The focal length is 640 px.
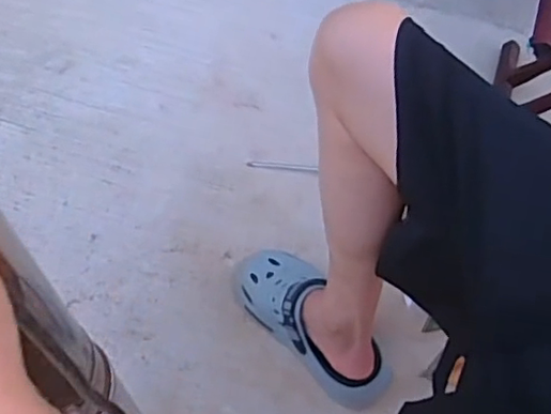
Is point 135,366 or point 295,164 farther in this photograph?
point 295,164

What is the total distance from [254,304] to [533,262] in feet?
1.507

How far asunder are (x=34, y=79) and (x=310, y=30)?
1.669ft

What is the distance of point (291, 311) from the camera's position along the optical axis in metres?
0.813

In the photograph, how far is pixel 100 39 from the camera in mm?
1153

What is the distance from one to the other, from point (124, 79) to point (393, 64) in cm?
68.7

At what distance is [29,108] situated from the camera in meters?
1.101

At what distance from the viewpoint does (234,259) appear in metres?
0.947

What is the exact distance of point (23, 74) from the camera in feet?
3.674

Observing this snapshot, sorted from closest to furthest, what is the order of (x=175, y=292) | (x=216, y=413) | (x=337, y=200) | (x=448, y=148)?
1. (x=448, y=148)
2. (x=337, y=200)
3. (x=216, y=413)
4. (x=175, y=292)

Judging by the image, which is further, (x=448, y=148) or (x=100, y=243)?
(x=100, y=243)

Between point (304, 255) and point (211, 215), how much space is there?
0.159 m

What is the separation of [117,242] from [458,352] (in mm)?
606

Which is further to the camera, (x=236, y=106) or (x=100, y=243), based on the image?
(x=236, y=106)

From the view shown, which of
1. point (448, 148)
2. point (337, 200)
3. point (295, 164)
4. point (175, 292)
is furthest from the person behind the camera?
point (295, 164)

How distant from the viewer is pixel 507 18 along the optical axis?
1210 mm

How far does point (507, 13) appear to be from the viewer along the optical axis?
121.0 centimetres

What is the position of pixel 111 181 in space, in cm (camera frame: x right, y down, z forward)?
(-25.8, -4.2, 102.8)

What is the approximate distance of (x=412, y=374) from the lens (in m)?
0.850

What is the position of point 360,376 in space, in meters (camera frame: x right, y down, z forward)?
(0.105, 0.208, 0.791)

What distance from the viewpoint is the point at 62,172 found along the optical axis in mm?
1039

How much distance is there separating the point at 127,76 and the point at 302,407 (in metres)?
0.637

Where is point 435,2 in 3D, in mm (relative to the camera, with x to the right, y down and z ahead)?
(318, -405, 1224)
